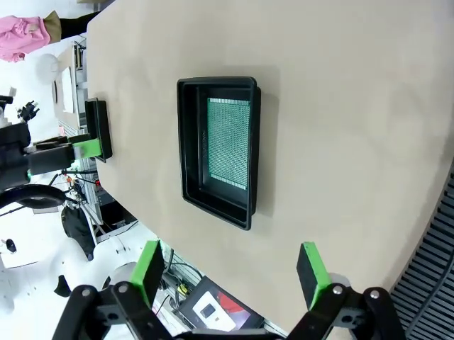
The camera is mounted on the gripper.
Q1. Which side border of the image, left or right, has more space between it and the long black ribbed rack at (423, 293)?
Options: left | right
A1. left

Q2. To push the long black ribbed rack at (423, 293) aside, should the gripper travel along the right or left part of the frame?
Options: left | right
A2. right

